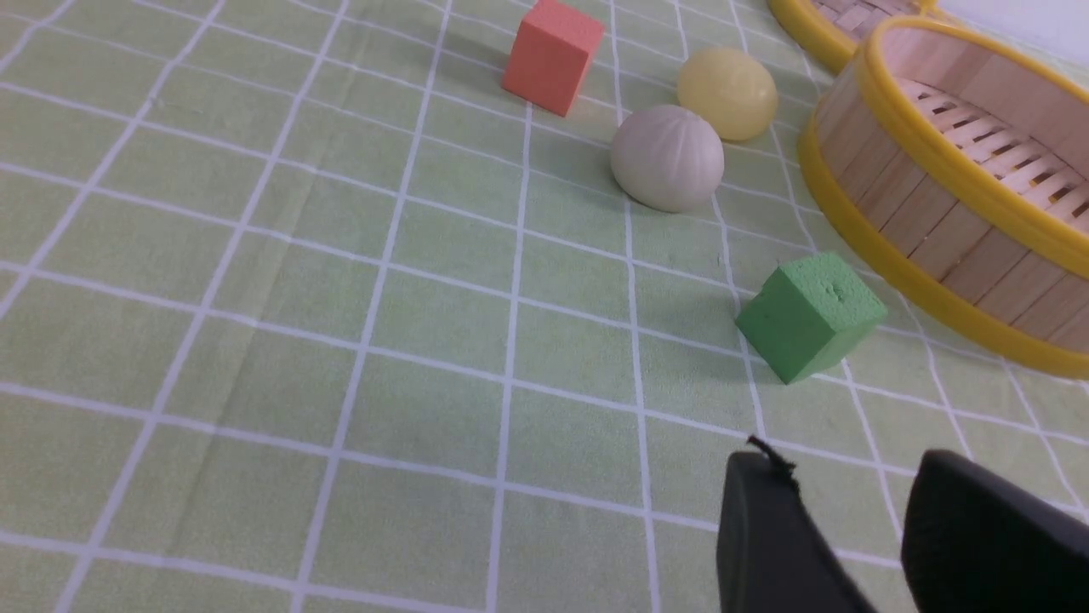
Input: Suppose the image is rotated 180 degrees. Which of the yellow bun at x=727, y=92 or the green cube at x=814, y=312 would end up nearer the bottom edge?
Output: The yellow bun.
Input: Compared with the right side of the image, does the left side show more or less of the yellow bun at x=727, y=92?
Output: Less.
